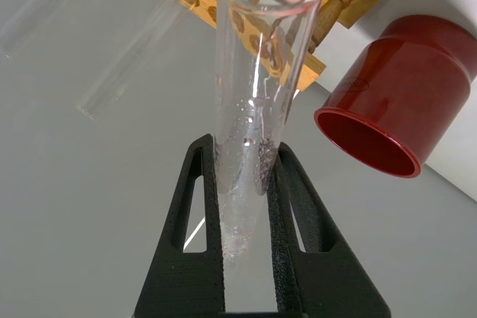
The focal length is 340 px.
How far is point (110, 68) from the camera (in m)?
0.425
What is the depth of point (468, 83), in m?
0.222
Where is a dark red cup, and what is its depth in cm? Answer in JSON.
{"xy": [384, 116], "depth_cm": 20.8}
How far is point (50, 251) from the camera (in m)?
0.432
